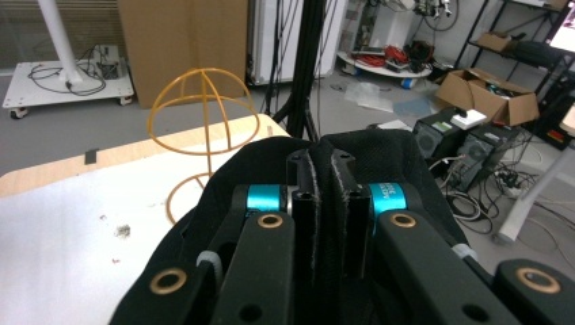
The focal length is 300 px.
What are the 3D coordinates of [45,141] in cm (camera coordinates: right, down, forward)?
(-130.9, -11.1, 158.1)

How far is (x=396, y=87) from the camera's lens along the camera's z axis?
2.826m

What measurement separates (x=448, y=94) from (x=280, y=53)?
68.80 inches

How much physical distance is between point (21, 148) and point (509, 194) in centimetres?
267.9

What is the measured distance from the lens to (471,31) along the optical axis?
2710 mm

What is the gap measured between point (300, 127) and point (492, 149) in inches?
39.23

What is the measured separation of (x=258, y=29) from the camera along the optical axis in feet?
6.683

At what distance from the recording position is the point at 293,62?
2.233 m

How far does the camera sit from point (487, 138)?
151.1 cm

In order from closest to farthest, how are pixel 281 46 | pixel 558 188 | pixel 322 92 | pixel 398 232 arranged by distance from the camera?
pixel 398 232 < pixel 281 46 < pixel 558 188 < pixel 322 92

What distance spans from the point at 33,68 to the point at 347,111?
2.289 metres

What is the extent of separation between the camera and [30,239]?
449mm

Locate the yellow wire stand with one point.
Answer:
[204, 113]

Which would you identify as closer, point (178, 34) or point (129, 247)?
point (129, 247)

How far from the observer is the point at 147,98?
1.960m

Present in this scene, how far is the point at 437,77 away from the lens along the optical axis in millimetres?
2993

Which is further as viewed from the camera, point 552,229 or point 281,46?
point 552,229

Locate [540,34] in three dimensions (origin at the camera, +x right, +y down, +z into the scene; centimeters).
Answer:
(212.7, -107.5, 246.5)
